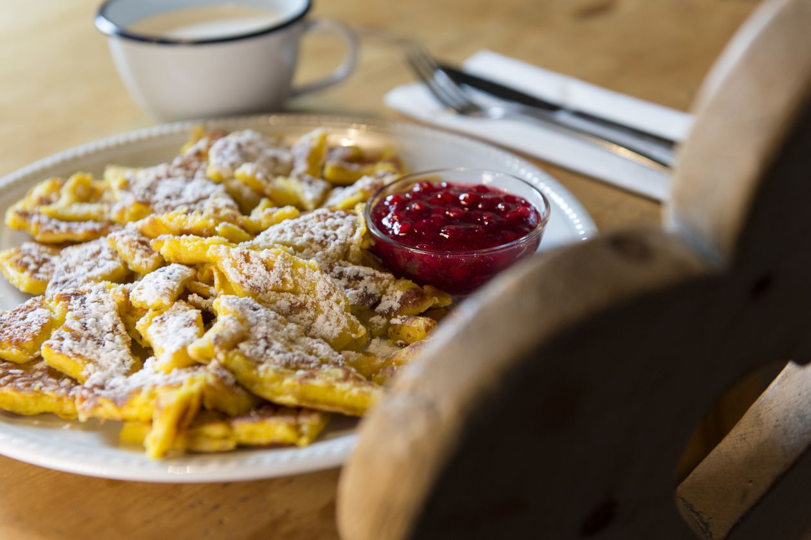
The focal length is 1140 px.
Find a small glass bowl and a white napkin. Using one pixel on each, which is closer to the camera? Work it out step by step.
Small glass bowl: pixel (457, 262), depth ≈ 48.5 cm
White napkin: pixel (544, 136), depth ≈ 60.7 cm
Compare the depths: 48.5 < 60.7
Closer to the camera: small glass bowl
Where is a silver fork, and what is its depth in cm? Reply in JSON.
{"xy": [521, 111], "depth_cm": 62.0}
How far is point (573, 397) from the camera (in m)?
0.311
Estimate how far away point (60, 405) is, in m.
0.431
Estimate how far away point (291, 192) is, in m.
0.540
